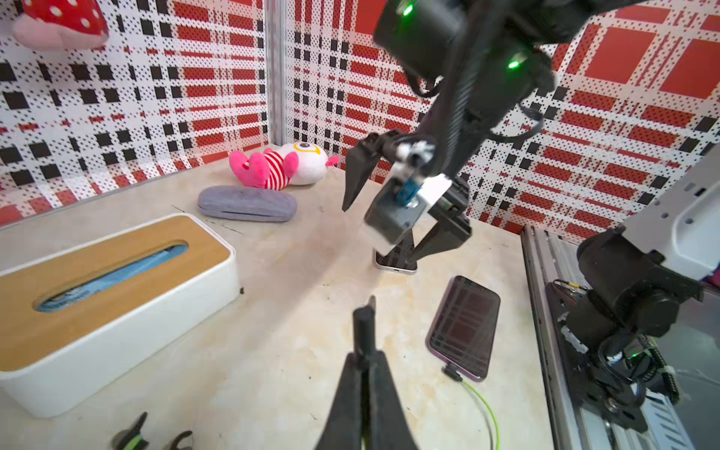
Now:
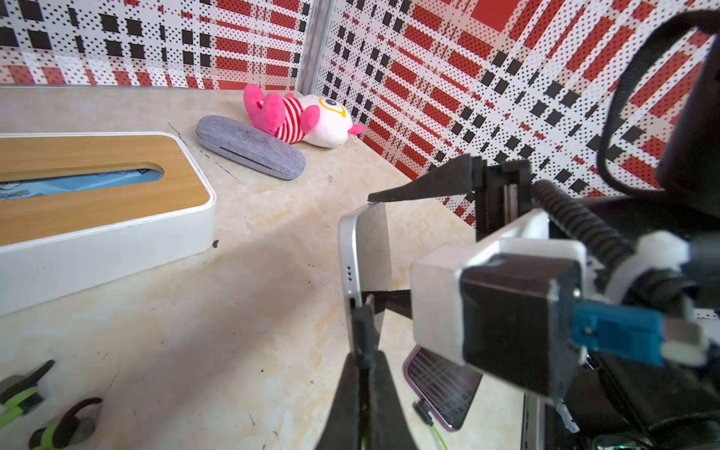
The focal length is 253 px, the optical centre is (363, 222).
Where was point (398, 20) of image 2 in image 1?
[342, 60]
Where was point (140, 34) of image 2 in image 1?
[129, 139]
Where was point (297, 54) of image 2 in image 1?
[263, 113]
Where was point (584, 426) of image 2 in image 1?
[590, 343]
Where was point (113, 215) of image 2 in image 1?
[162, 287]
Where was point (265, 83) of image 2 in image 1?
[242, 145]
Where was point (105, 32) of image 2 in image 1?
[101, 147]
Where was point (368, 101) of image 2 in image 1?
[336, 133]
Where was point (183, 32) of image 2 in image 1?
[164, 126]
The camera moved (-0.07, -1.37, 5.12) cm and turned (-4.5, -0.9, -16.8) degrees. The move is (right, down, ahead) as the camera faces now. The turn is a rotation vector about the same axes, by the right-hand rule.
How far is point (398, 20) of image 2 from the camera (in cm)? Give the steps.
Match in image 1: (342, 60)
Lens distortion: small, but non-square pixels can throw off triangulation
Depth ≈ 55.0 cm
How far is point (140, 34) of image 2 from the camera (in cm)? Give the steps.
Match in image 1: (129, 139)
Lens distortion: small, but non-square pixels can throw off triangulation
Depth ≈ 41.9 cm
